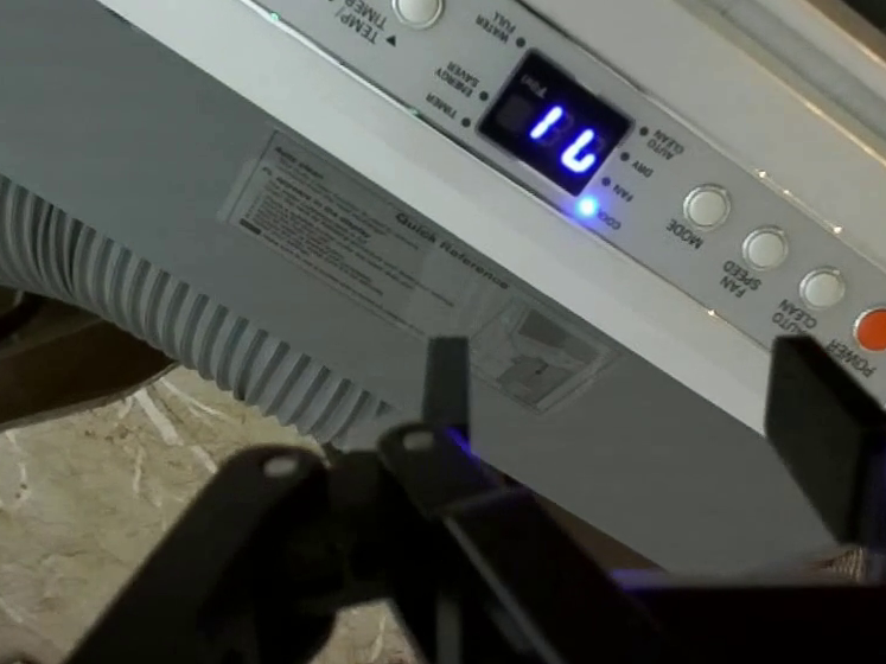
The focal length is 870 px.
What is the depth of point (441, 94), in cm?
27.3
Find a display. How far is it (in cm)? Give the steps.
Pixel: (553, 125)
Edges: (504, 90), (605, 159)
Apparent size = √((605 - 504)² + (159 - 90)²) = 122 px
True size ≈ 3.9 cm
Distance = focal length · true size / apparent size = 870 · 3.9 / 122 = 27.8 cm
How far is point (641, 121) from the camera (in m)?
0.277
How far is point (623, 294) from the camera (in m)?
0.296
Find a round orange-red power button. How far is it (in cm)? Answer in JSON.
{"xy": [880, 323], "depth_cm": 30.0}
